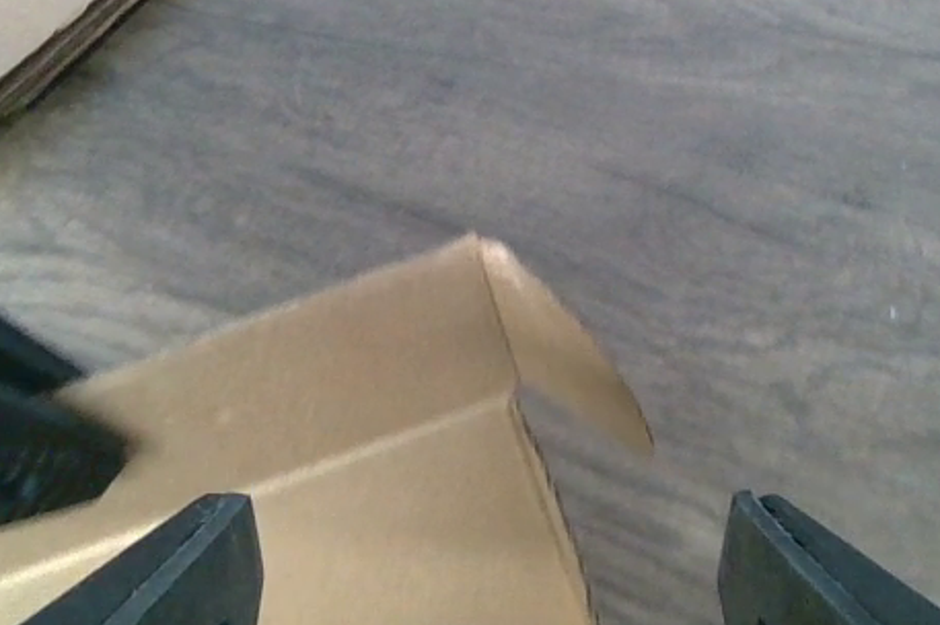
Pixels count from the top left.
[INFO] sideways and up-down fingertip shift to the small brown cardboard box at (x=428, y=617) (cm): 1.5 left, 10.3 down
